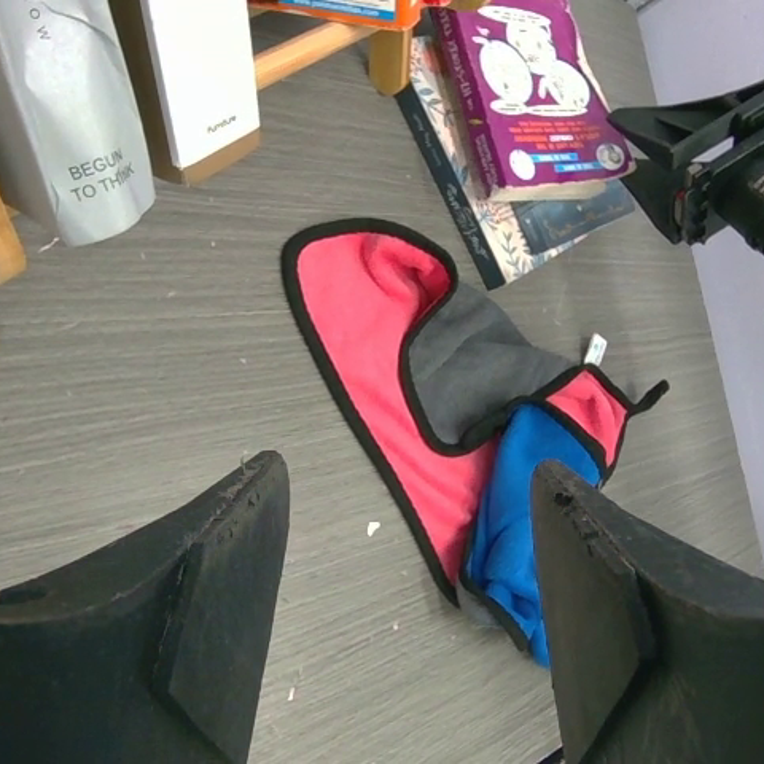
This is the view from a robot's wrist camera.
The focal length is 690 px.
Which way is the purple book at <546, 147>, left or right of the gripper jaws? -> right
In the direction the gripper is pointing, how far off is the purple book at <546, 147> (cm)? -> about 39.1 cm
